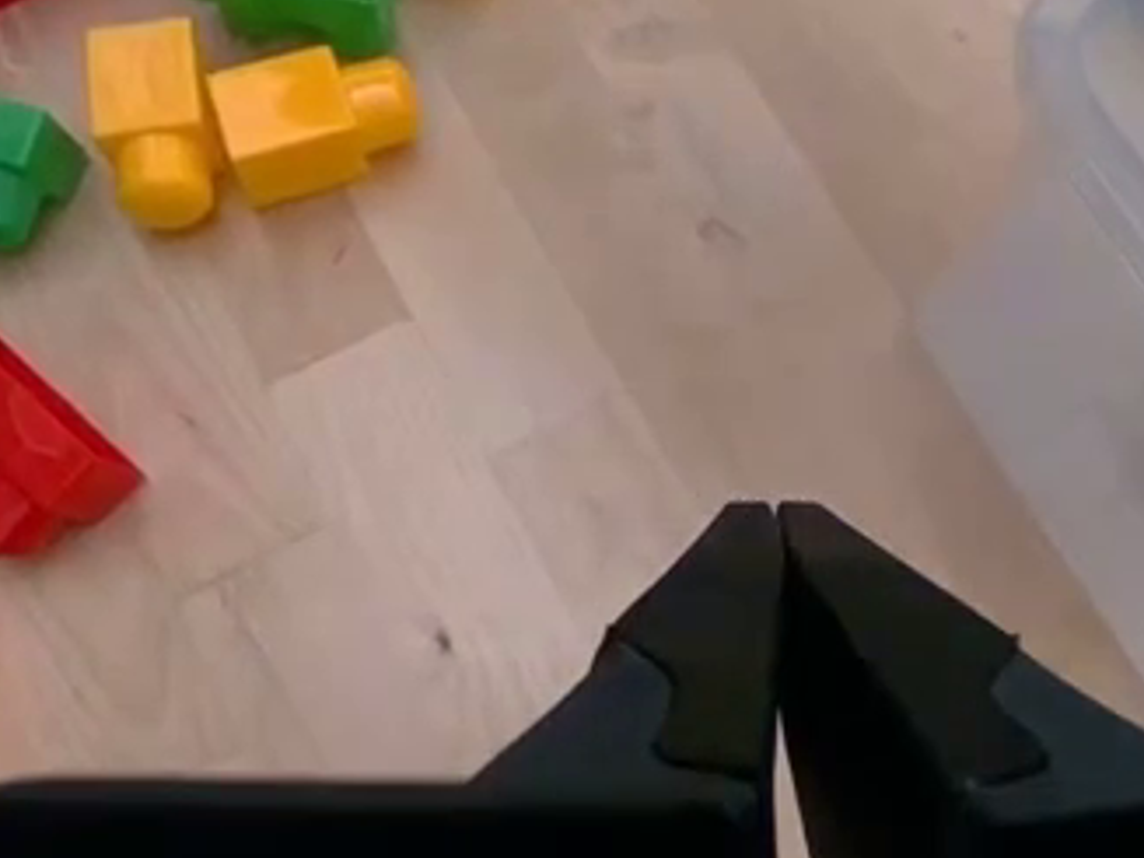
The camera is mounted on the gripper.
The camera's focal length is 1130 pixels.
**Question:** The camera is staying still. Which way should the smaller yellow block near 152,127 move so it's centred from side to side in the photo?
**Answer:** right

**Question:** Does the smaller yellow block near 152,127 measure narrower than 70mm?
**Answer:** Yes.

